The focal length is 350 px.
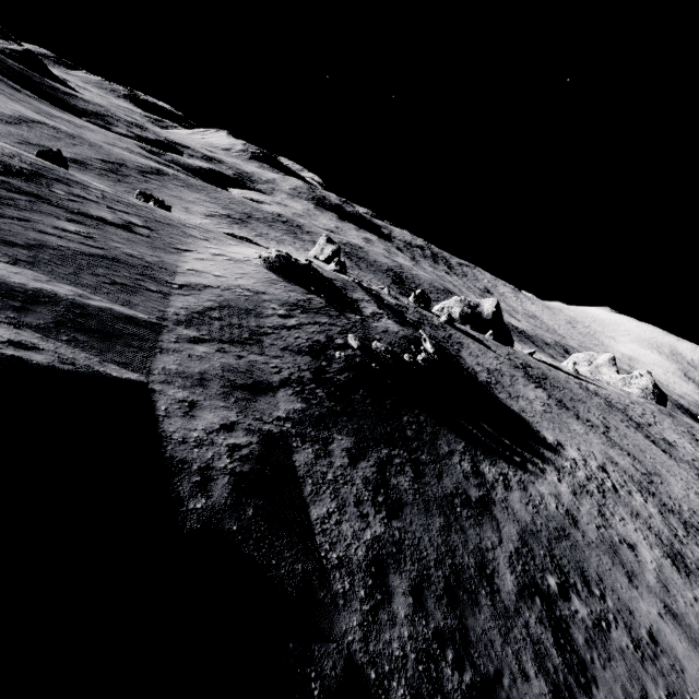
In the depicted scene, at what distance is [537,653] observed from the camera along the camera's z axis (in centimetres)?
830

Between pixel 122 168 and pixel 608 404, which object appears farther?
pixel 122 168

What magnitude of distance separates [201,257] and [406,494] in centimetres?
1579

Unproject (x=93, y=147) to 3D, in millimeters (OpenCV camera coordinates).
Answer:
(-45709, -35963, 62375)

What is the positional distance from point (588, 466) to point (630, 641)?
13802 millimetres

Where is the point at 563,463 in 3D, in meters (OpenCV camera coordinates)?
(12.83, 6.86, 21.00)

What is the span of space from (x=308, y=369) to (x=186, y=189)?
69.7 meters

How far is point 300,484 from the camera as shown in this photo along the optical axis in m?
8.79

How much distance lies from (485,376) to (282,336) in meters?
20.6

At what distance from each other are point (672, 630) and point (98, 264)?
23.6 meters

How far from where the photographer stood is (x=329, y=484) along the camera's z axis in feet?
30.8

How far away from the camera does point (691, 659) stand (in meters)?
11.0

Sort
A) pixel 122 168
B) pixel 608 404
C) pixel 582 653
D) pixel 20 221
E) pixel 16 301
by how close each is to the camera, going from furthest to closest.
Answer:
1. pixel 122 168
2. pixel 608 404
3. pixel 20 221
4. pixel 582 653
5. pixel 16 301

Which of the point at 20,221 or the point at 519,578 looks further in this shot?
the point at 20,221

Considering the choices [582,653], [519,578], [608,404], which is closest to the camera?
[582,653]

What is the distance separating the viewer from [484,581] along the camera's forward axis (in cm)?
948

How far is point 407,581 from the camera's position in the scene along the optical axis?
7.87m

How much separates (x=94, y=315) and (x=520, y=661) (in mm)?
13491

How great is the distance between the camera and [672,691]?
951 centimetres

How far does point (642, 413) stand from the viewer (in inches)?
2064

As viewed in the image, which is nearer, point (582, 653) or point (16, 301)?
point (16, 301)

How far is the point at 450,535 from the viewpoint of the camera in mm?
10406

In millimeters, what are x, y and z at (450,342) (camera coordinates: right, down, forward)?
(9900, -696, 34250)
